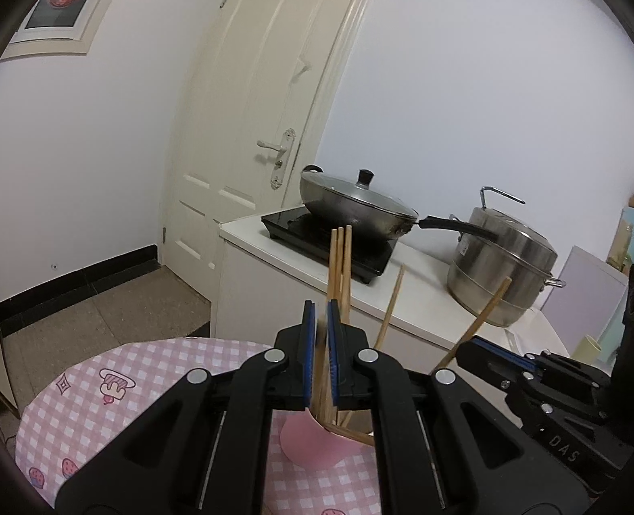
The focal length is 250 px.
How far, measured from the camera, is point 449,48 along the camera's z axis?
1.830 feet

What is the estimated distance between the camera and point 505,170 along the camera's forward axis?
0.627m

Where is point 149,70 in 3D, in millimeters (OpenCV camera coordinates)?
(-911, -985, 817)

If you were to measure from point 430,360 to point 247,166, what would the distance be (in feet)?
3.301

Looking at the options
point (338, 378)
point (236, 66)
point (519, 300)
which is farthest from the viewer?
point (236, 66)

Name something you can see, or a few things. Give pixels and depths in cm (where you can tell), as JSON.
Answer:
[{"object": "cup", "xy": [306, 439], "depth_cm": 17.5}, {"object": "slanted chopstick", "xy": [484, 316]}]

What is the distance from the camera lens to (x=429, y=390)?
0.210 ft

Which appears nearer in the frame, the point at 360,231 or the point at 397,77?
the point at 360,231

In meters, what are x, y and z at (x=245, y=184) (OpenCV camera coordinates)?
(-0.320, -0.326, 1.055)

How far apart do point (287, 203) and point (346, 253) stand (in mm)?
808

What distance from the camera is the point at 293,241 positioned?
512mm

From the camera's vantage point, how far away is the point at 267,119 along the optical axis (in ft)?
3.017

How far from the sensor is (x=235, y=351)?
32.7 cm

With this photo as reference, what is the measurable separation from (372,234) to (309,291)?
0.194 m

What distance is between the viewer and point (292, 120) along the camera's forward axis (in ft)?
2.879

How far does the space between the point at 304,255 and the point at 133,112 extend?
1.284m

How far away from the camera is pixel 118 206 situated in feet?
3.585

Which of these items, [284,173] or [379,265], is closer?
[379,265]
